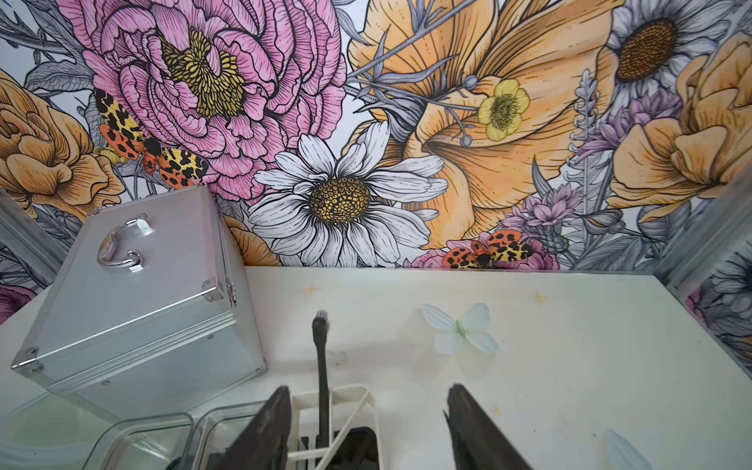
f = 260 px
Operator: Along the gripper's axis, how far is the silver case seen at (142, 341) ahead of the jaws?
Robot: 122 millimeters.
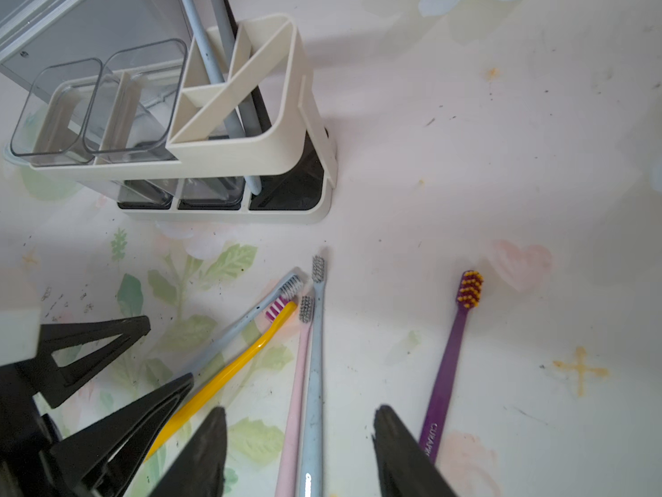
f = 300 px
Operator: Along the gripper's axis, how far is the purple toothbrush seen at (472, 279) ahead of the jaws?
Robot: 108 millimeters.
